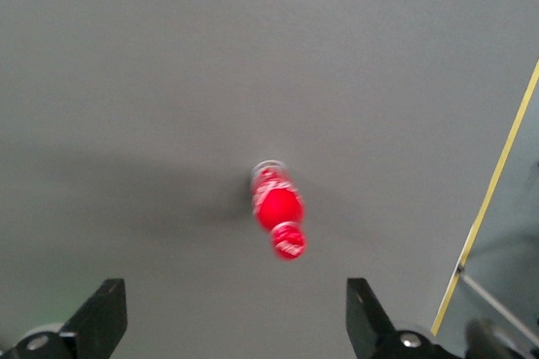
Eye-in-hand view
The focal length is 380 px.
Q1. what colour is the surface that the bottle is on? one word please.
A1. grey

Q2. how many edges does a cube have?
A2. twelve edges

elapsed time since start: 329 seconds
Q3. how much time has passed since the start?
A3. 329 seconds have passed since the start.

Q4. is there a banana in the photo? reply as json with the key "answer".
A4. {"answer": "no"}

Q5. Looking at the image, how far left or right of the fingertips is the coke bottle at [276, 210]? In centimetres, please.
A5. right 2.9 cm

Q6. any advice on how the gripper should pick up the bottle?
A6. close the fingers gently around the middle of its body so it doesn't get squeezed or tipped over.

